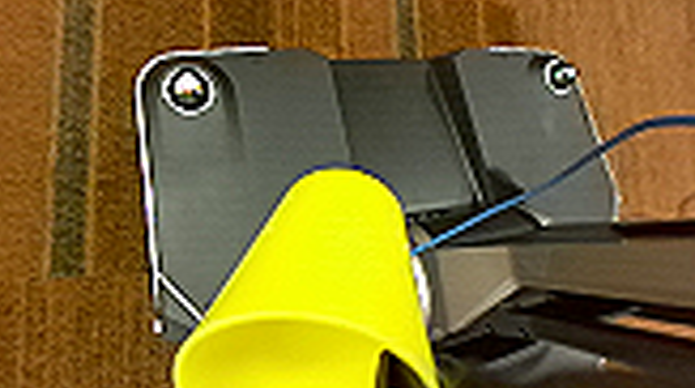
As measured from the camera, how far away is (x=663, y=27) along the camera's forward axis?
1.185 metres

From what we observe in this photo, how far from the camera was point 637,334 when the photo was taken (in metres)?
0.202

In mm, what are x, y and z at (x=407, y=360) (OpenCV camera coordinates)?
(14, 39, 90)

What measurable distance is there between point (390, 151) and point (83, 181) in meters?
0.507

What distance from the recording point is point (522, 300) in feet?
0.936

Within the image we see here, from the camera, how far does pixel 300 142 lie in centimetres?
50.0

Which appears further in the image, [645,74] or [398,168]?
[645,74]

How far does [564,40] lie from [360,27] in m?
0.592

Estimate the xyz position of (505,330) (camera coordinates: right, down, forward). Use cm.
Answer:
(11.9, 10.3, 29.2)

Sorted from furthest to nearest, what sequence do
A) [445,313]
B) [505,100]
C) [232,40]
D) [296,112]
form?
[232,40] → [505,100] → [296,112] → [445,313]

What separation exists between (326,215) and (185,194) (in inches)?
13.84

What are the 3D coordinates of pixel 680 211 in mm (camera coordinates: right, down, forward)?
(945, 49, 1103)

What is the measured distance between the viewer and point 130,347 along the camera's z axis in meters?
0.632

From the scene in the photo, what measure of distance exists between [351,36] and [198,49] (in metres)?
0.316

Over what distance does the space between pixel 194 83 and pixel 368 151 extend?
0.782ft

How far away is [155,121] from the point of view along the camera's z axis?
0.455 metres

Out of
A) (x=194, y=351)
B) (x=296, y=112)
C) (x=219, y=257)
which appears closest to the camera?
(x=194, y=351)

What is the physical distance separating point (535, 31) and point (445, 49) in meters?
0.289

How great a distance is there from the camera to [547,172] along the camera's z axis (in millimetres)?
577

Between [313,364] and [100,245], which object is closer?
[313,364]

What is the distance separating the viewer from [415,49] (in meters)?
0.883

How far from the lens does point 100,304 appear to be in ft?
2.058

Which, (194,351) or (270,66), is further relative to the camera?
(270,66)
